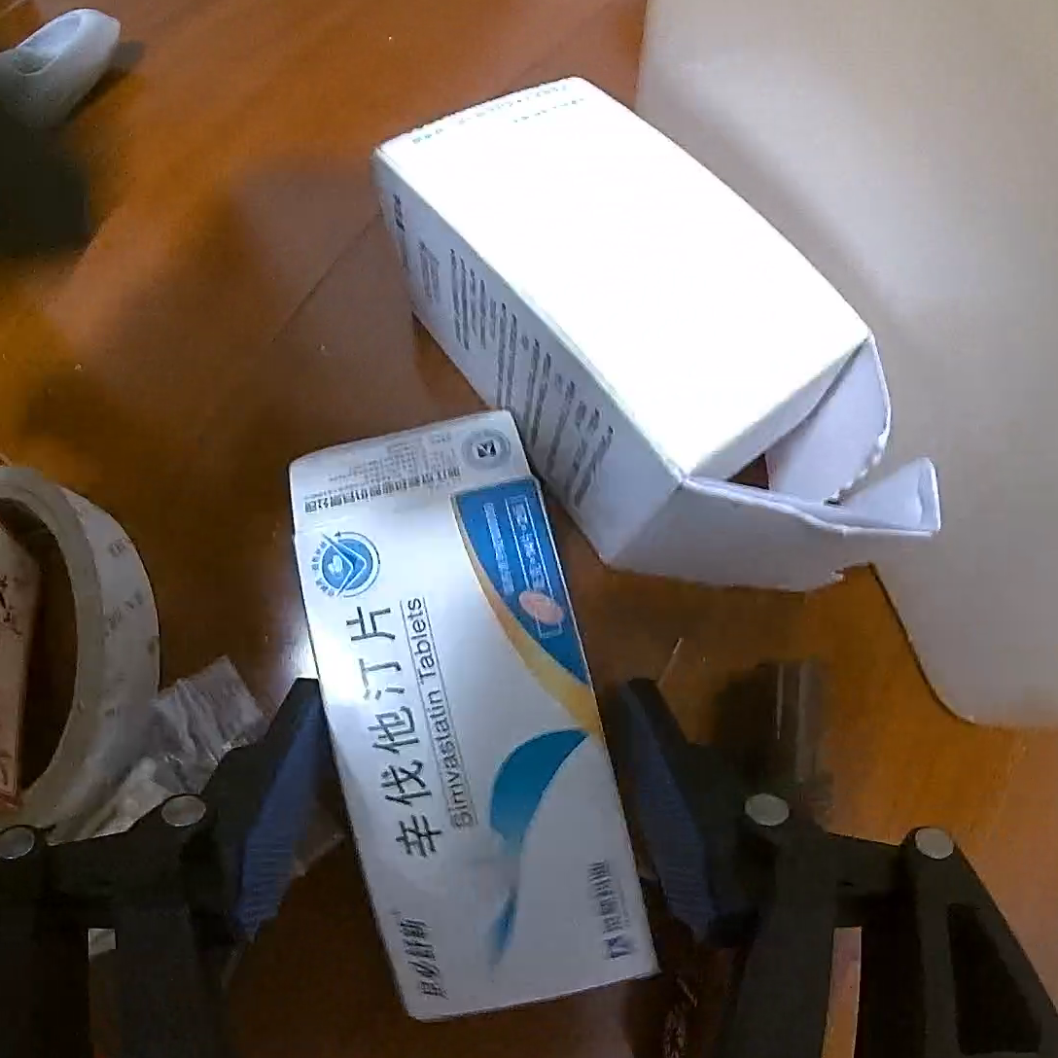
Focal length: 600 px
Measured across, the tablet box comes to 5.1 cm.
